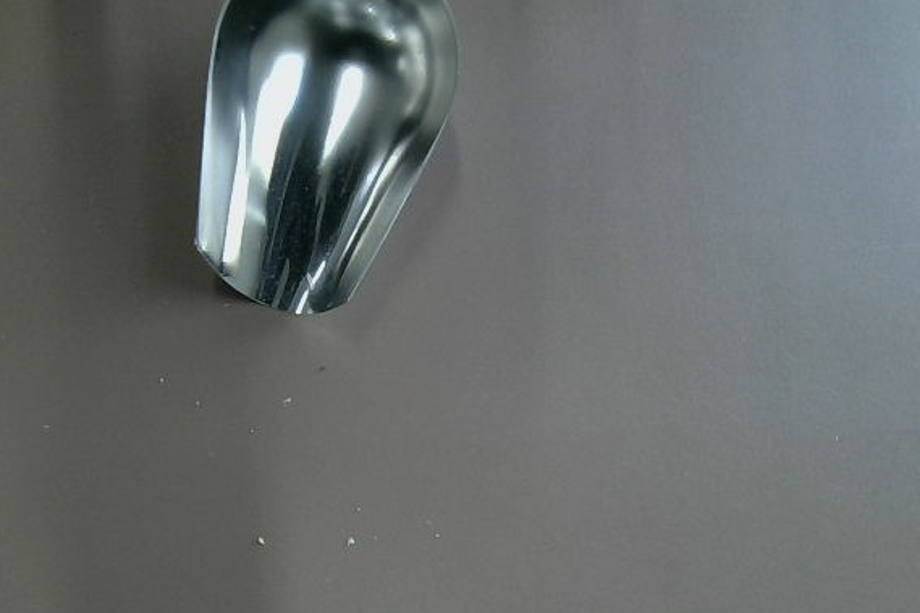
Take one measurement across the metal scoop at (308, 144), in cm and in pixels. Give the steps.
True span ≈ 9.2 cm
Opposite edges: (203, 137), (429, 153)
Span in the image = √((429 - 203)² + (153 - 137)²) = 227 px
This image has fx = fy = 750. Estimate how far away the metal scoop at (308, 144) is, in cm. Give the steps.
Depth = focal length × true span / span in the image = 750 × 9.2 / 227 = 30.4 cm
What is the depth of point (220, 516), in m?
0.33
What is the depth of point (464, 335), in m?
0.33
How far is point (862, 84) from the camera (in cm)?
33.4
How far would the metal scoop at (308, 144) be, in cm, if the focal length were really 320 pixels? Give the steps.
Depth = focal length × true span / span in the image = 320 × 9.2 / 227 = 13.0 cm
